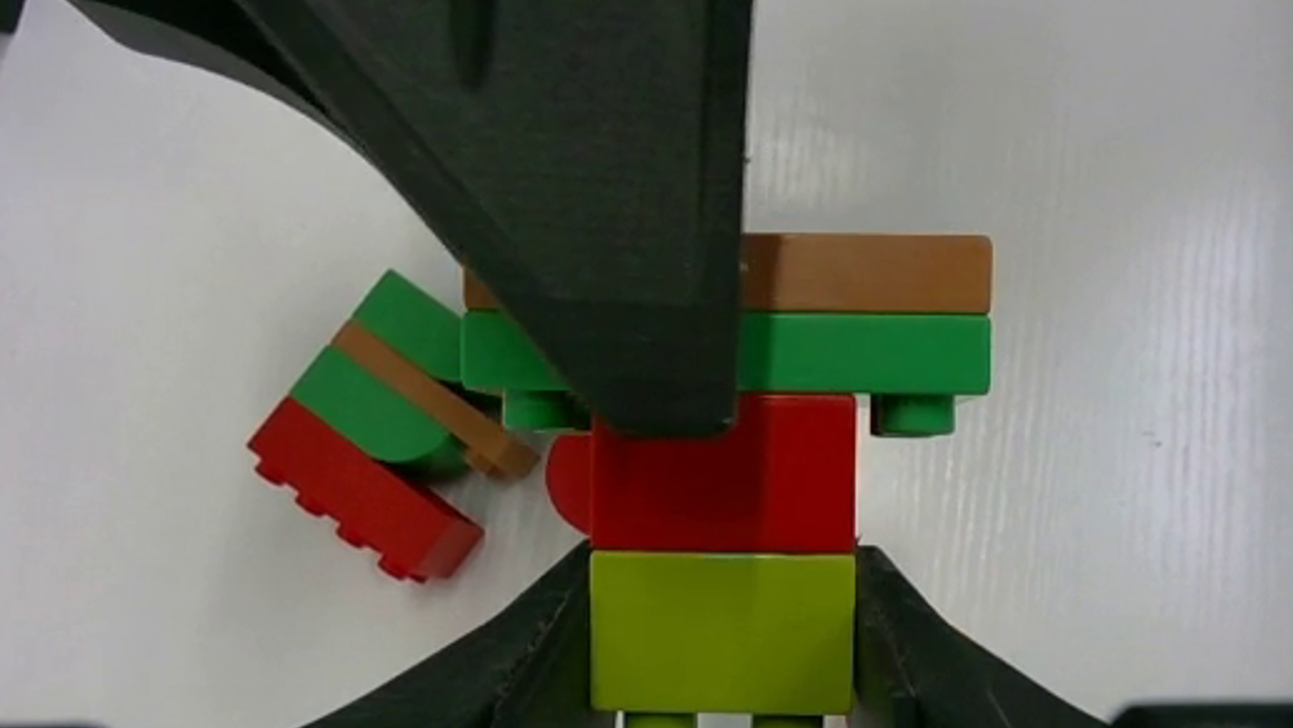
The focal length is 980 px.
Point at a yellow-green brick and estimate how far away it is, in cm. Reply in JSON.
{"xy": [696, 631], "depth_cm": 11.8}
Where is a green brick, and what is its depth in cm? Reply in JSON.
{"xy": [401, 313], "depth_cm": 28.9}
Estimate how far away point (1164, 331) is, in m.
0.31
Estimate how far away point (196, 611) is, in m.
0.30
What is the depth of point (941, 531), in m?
0.30
